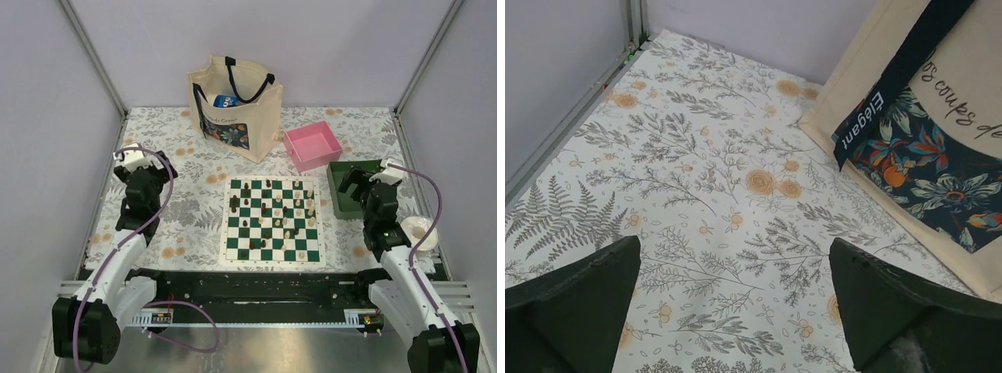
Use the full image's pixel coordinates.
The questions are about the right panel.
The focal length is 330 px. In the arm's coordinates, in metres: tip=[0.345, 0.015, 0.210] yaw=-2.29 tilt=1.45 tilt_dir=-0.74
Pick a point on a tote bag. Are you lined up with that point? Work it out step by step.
Tote bag: pixel (935, 150)
Where the gripper would land if lowered vertically: (698, 333)
Offset right in the image ~ 0.216 m
Offset up in the image ~ 0.156 m
Image right, in the arm's axes = (cos(yaw), sin(yaw)) = (cos(-2.29), sin(-2.29)) = (-0.659, -0.752)
Image up, in the arm's axes = (-sin(yaw), cos(yaw)) = (0.752, -0.659)
Move = offset right * image right + offset up * image up = 0.216 * (-0.659, -0.752) + 0.156 * (0.752, -0.659) = (-0.025, -0.265) m
Target = tip + move = (0.345, 0.015) + (-0.025, -0.265) = (0.320, -0.250) m
Length of the move = sqrt((-0.025)**2 + (-0.265)**2) = 0.266 m
Lined up (within 0.02 m)? 0.266 >= 0.02, so no
